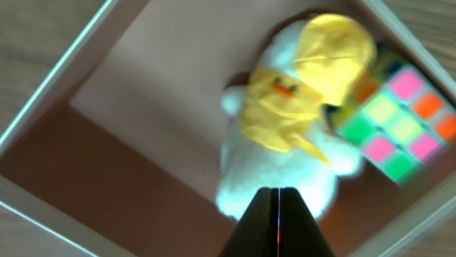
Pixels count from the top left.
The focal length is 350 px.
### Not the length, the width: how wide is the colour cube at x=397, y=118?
6 cm.

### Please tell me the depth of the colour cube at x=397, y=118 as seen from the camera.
20 cm.

